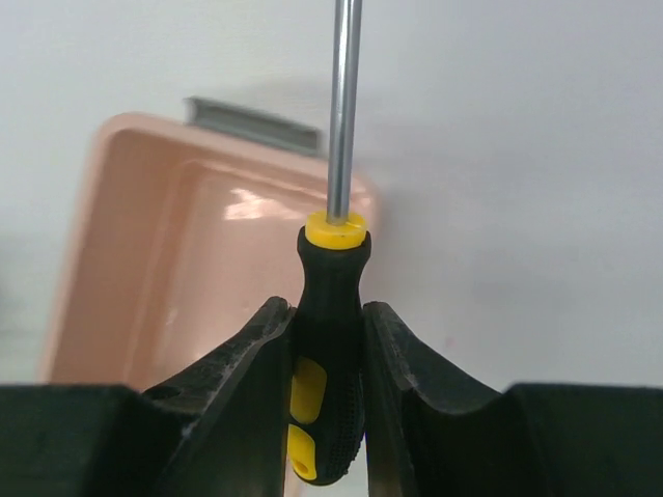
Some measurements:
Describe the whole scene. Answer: A dark gripper holds a screwdriver by its black and yellow handle, with the metal shaft pointing toward the top of the picture. Behind it, out of focus, a pinkish tray-like container with a grey piece along its edge sits on a pale surface.
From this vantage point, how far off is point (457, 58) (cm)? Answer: Roughly 42.8 cm.
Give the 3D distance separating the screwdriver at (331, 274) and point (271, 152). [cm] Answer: Roughly 20.5 cm.
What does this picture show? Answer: A screwdriver with a black and yellow handle is gripped between two dark fingers above a blurry pink container on a pale surface.
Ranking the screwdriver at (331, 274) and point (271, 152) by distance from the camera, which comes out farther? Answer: Point (271, 152).
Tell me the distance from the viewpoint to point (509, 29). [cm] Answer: Roughly 42.1 cm.
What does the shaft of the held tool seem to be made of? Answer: Shiny metal, likely steel
